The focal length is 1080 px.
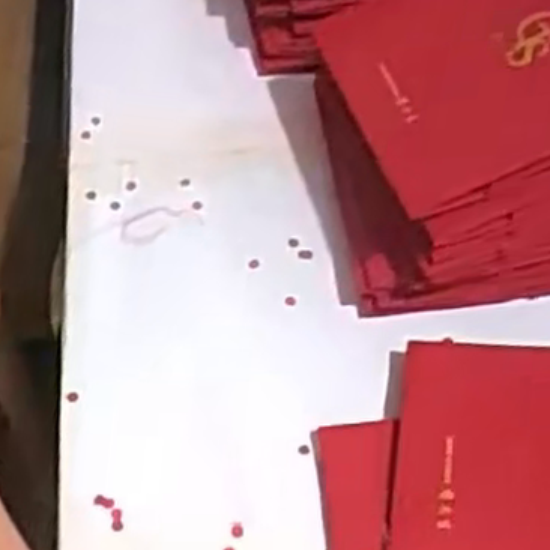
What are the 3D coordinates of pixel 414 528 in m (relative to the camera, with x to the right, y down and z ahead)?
(0.055, 0.100, 0.425)

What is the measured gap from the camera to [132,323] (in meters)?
0.505

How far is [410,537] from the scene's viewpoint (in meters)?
0.423

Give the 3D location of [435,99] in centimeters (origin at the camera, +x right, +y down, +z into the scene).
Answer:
(7.2, -7.9, 48.8)

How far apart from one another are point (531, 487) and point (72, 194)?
0.903 feet

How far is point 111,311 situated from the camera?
20.08 inches

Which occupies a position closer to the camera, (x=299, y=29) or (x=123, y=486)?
(x=123, y=486)

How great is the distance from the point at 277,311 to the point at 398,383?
2.81 inches

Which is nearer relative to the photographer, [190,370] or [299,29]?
[190,370]

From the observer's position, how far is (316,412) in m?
0.473

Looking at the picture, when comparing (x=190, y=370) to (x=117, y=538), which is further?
(x=190, y=370)

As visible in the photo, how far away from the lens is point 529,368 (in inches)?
17.96

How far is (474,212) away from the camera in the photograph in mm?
452

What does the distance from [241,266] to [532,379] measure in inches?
5.98

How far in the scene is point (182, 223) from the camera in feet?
1.772

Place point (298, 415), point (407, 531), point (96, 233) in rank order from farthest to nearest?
point (96, 233), point (298, 415), point (407, 531)

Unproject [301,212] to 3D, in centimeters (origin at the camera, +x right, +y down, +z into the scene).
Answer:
(1.3, -3.1, 53.2)

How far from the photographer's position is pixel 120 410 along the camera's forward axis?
47.9cm

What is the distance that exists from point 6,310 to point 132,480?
0.500 metres

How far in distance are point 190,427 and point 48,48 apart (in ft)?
1.625

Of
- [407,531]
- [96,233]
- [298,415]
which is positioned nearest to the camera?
[407,531]

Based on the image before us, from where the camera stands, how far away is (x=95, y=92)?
0.601m

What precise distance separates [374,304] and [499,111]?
10.4cm
